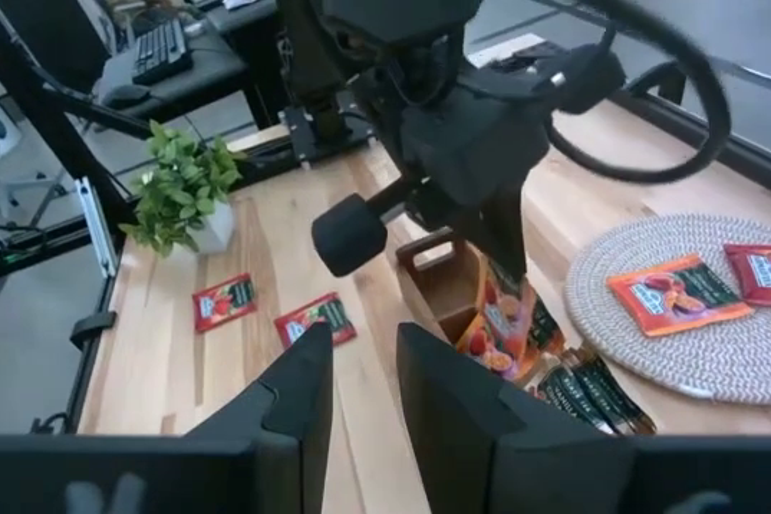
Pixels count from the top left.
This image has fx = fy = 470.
- Which way to the red sachet near (754, 257) from the tool tip, left or right?
- right
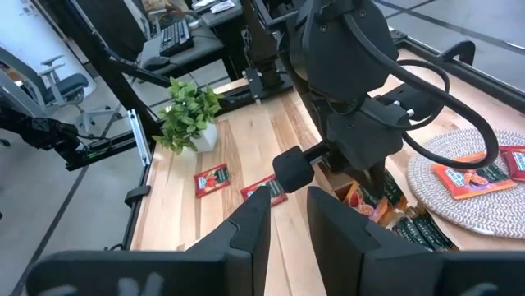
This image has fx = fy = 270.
- Which way to the red sachet near (513, 152) from the tool tip, left or right?
- right
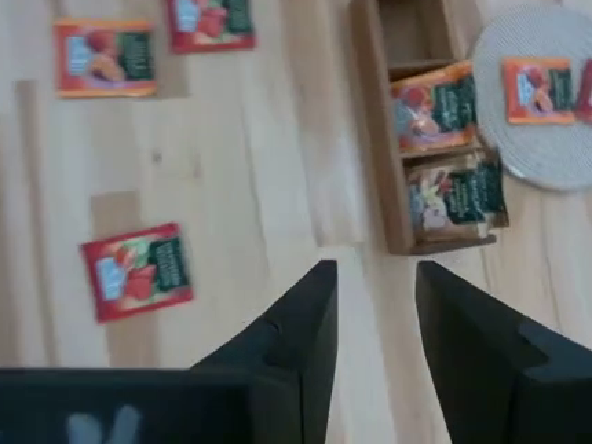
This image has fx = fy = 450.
- Which way to the wooden tray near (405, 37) from the tool tip, left or right?
- right
